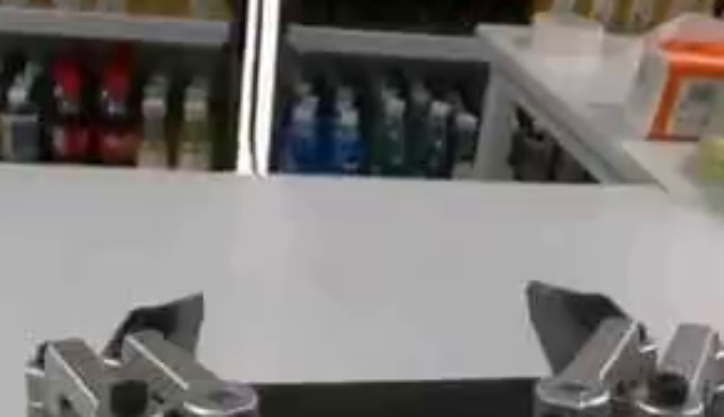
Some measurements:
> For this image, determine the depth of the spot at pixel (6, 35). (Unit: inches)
58.0 in
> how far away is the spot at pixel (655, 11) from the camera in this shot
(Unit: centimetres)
145.2 cm
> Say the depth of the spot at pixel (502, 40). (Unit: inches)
46.3 in
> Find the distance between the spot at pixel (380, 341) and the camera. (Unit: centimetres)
47.0 cm
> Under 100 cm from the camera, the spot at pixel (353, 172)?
nope
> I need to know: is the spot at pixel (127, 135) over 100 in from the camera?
nope
